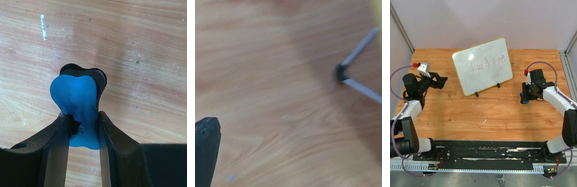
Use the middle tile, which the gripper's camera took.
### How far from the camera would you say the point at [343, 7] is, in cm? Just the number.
43.4

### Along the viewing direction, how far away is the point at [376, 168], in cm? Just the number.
32.5

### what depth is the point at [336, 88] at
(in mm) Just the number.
367

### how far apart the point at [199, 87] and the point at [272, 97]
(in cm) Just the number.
7.6

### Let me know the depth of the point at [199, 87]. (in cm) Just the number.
34.7

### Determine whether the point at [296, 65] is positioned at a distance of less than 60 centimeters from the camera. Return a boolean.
true

